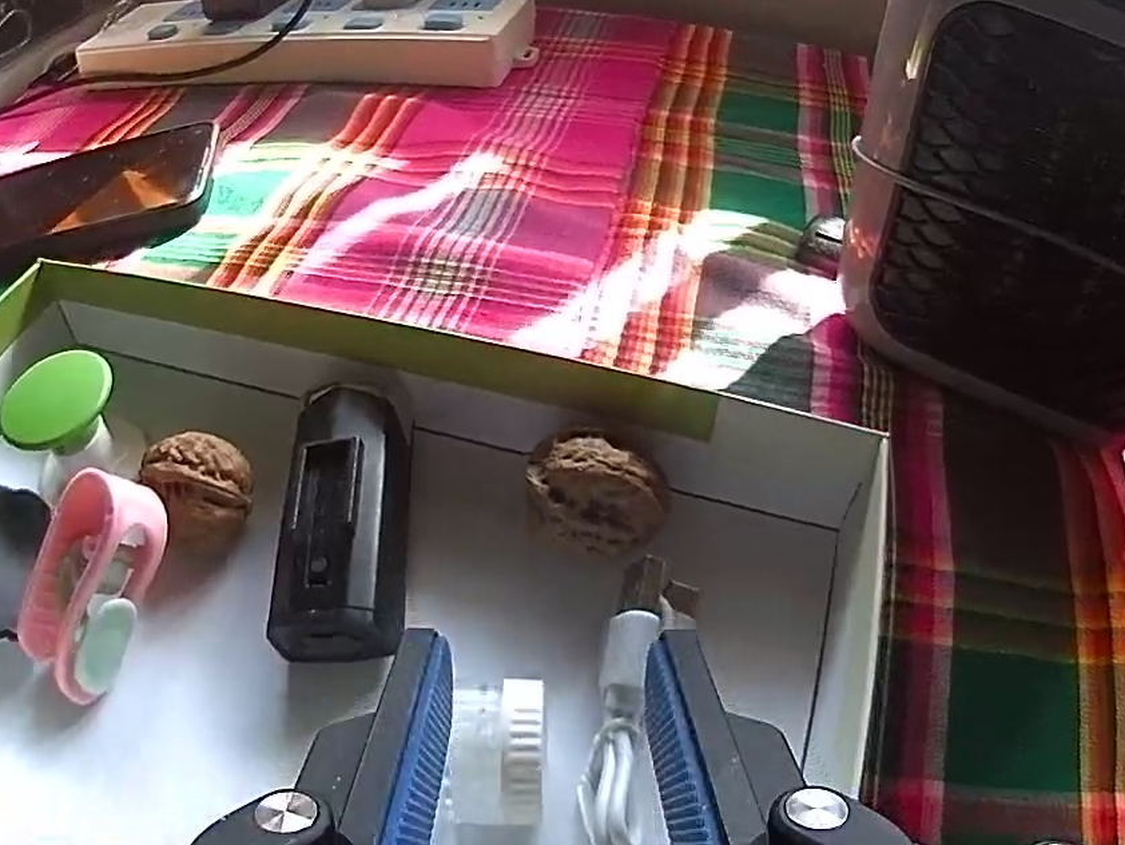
**Moving the pink clip the greatest distance sideways to touch a side border, which border, left or right, would it touch?**
right

**Want the pink clip closer to the image centre? Push it from which side, left or right?**
left

**Suppose the picture is rotated 270 degrees counterclockwise. Is the black oblong case located at 340,532 then in the top or bottom half?**
top

**If the phone gets picked up only if it is not farther from the camera than the pink clip, does the phone get picked up?**
no

**Suppose you list the objects from nearest to farthest relative to the camera. Is the pink clip listed earlier than the phone?**
yes

